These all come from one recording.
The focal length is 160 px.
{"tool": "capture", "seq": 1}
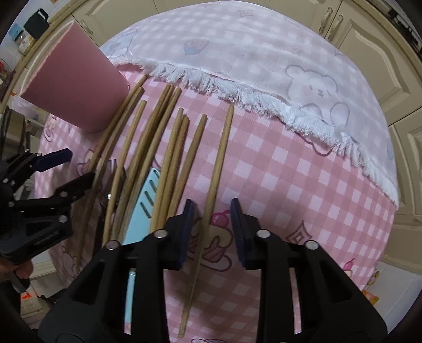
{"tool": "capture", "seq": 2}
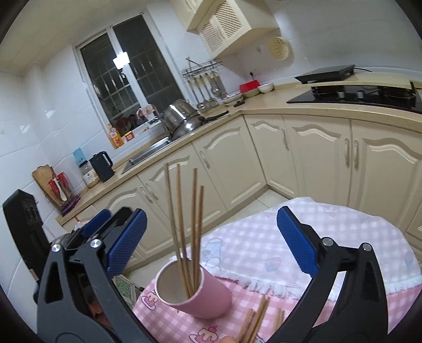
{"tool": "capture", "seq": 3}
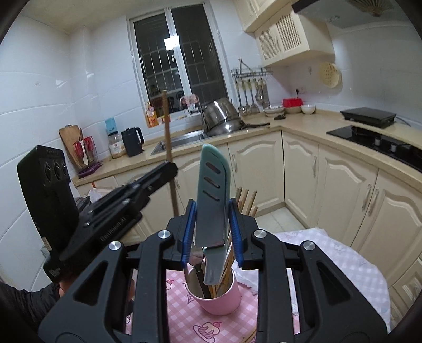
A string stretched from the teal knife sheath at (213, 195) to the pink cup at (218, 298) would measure 181mm.
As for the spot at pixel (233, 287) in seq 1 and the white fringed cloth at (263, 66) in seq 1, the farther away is the white fringed cloth at (263, 66) in seq 1.
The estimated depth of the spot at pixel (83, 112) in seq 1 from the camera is 112mm.
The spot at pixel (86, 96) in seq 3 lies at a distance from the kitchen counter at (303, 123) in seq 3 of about 1900mm.
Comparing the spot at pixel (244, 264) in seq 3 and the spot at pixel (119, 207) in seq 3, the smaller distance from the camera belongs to the spot at pixel (244, 264) in seq 3.
